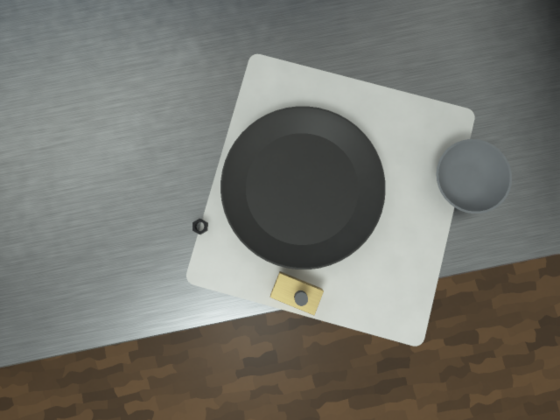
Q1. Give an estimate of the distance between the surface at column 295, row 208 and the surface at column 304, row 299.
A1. ~12 cm

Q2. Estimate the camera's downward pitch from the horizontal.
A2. ~85°

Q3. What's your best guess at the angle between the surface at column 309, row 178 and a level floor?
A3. ~0°

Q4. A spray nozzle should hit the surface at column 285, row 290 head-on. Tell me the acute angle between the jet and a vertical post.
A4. ~0°

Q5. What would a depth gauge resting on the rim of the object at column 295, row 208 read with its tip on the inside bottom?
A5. ~2 cm

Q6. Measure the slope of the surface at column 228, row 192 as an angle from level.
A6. ~34°

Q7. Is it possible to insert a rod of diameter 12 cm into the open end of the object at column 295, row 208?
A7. yes

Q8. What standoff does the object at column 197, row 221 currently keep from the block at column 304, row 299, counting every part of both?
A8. ~11 cm

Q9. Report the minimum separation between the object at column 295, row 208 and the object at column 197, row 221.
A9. ~3 cm

